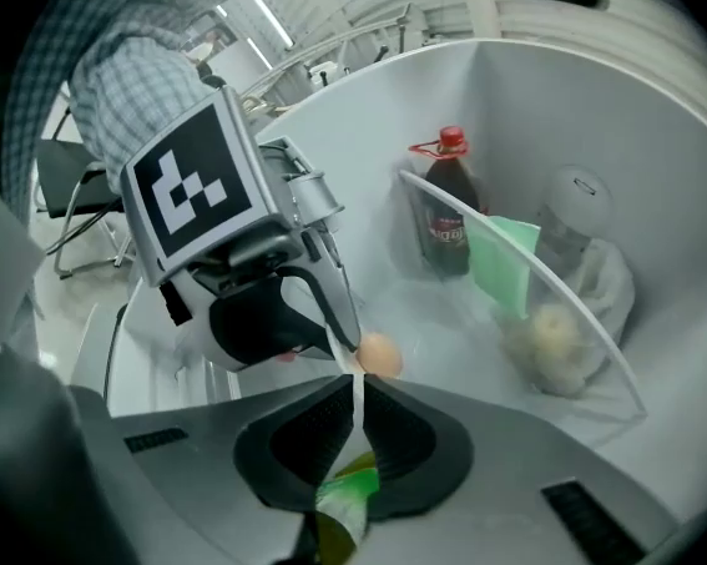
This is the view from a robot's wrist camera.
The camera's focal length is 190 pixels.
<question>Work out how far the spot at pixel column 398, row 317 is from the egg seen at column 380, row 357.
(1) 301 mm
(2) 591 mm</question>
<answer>1</answer>
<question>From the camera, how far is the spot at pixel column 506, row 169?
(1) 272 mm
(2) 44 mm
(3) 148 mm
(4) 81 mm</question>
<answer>1</answer>
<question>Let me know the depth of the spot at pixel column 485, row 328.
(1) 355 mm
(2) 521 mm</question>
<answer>1</answer>
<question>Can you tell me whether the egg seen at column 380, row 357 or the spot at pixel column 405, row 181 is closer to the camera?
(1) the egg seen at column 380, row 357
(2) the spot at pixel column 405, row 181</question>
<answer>1</answer>
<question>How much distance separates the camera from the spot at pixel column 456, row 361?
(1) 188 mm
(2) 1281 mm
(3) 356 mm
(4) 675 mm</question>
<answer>3</answer>
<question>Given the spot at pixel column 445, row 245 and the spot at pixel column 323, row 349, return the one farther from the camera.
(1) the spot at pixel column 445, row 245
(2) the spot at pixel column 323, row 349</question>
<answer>1</answer>
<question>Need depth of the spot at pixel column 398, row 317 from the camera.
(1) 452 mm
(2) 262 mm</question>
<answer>1</answer>
